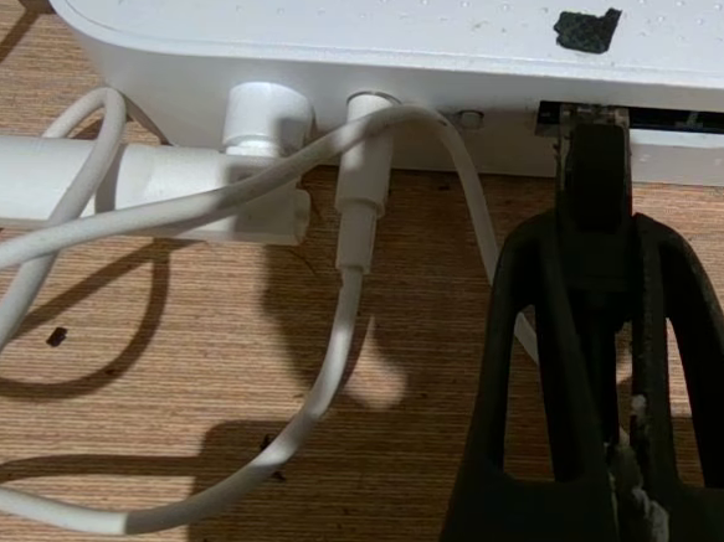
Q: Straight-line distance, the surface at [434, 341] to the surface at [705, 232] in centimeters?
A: 5.8 centimeters.
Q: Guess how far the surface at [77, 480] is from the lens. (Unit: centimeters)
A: 14.4 centimeters.
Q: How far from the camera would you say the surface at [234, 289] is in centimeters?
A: 15.3 centimeters.
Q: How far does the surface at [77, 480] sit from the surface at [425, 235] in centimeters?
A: 7.2 centimeters.
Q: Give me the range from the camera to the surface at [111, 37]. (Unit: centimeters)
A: 13.4 centimeters.
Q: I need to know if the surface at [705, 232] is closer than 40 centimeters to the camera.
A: Yep.
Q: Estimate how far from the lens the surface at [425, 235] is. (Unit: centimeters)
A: 15.4 centimeters.
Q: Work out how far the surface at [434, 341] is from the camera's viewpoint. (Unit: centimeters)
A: 14.6 centimeters.
